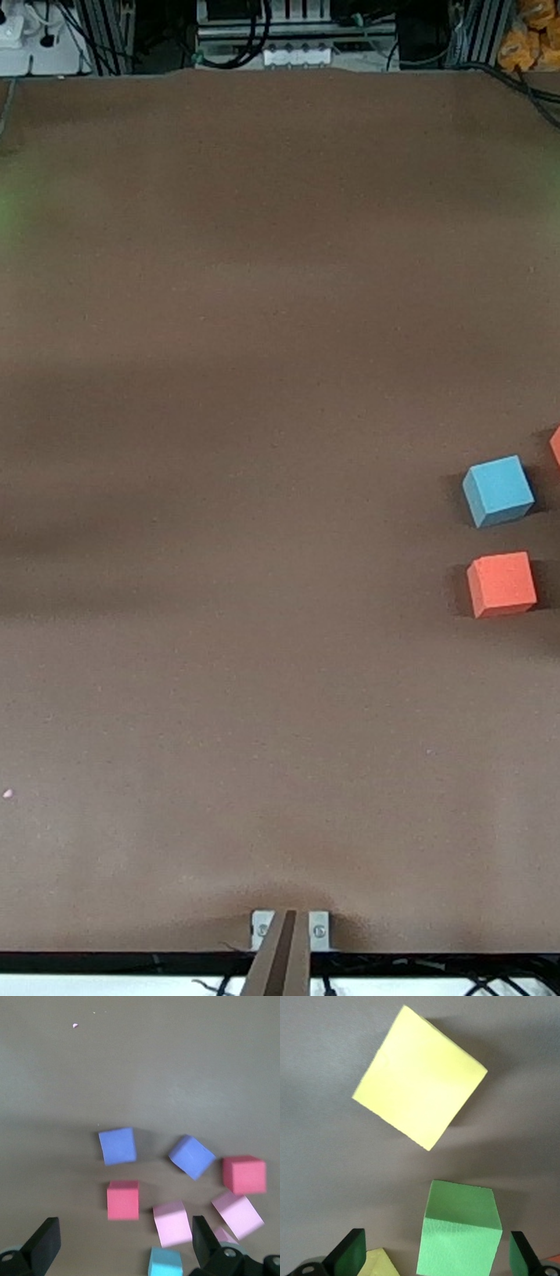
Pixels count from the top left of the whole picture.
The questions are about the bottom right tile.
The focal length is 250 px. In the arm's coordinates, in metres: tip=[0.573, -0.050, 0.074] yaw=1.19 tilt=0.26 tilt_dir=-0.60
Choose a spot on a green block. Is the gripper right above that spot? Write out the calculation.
Green block: at (458, 1232)
Spot straight below the gripper: (441, 1220)
Error right in the picture ≈ 0.013 m
Error up in the picture ≈ -0.009 m
Picture right, in the arm's axes = (cos(yaw), sin(yaw)) = (cos(1.19), sin(1.19)) = (0.372, 0.928)
Picture up, in the arm's axes = (-sin(yaw), cos(yaw)) = (-0.928, 0.372)
Move = error right · picture right + error up · picture up = 0.013 · (0.372, 0.928) + (-0.009) · (-0.928, 0.372) = (0.013, 0.009) m
New position = tip + move = (0.573, -0.050) + (0.013, 0.009) = (0.586, -0.041) m
Length of the move = √(0.013² + 0.009²) = 0.016 m
Lined up (within 0.02 m)? 0.016 < 0.02, so yes
